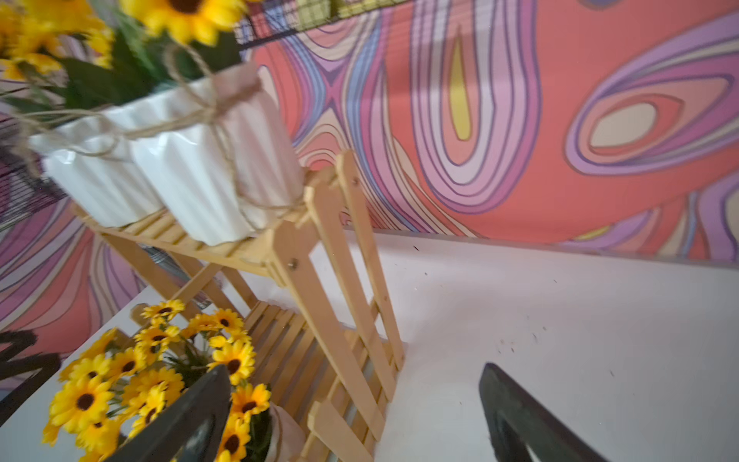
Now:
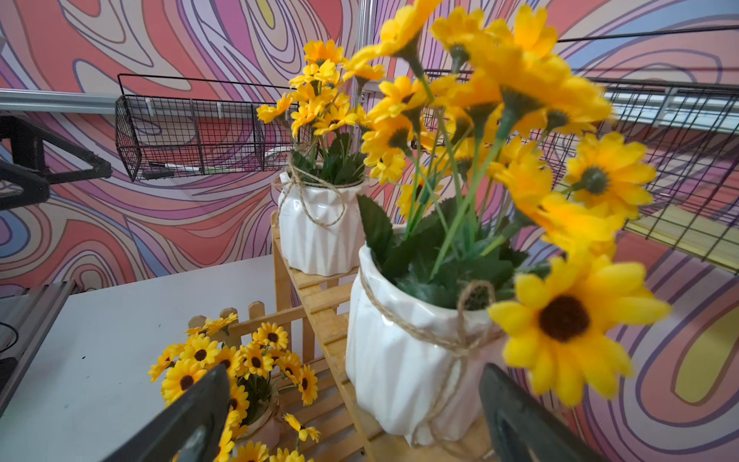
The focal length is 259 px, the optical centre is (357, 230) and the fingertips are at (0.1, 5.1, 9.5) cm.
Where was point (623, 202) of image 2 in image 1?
out of view
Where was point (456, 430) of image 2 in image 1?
[275, 194]
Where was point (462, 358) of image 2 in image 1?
[216, 122]
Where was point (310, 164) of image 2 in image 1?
[47, 106]
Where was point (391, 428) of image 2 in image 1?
[234, 233]
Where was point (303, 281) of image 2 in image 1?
[138, 227]
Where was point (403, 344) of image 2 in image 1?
[172, 144]
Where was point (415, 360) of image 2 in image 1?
[187, 149]
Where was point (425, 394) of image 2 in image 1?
[220, 174]
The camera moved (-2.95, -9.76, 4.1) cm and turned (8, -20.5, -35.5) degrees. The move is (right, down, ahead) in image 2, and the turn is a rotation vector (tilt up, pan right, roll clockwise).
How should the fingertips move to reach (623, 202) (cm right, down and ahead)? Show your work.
Match in image 1: out of view, so can't triangulate
Depth by eye ≈ 10.3 cm
Right of the camera = (x − centre x) × depth / focal length = (623 − 357) × 10.3 / 259 = 10.6 cm
Down from the camera = (y − centre y) × depth / focal length = (202 − 230) × 10.3 / 259 = -1.1 cm
Offset = (right, down, depth) − fingertips = (10.6, -1.1, 10.3) − (0.1, 5.1, 9.5) = (10.5, -6.2, 0.8) cm
Between the fingers? no
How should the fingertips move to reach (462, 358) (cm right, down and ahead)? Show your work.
Match in image 1: (216, 122)
Lens distortion: small
With the camera's turn undone = (216, 122) rotated by (-8, 20.5, 35.5) degrees = (384, 139)
Disparity in y = 139 − 358 = -219 px
Pixels from centre = 139 − 230 = -91 px
Depth = (focal length × move down − pixels from centre × move ahead) / disparity = (259 × (-9.76) − (-91) × 4.1) / (-219) = (-2527.84 − (-373.1)) / (-219) = -2154.74 / (-219) = 9.8 cm
Right of the camera ≈ 4.0 cm
Down from the camera ≈ 4.5 cm
Offset = (right, down, depth) − fingertips = (4.0, 4.5, 9.8) − (0.1, 5.1, 9.5) = (3.9, -0.6, 0.3) cm
Between the fingers? maybe
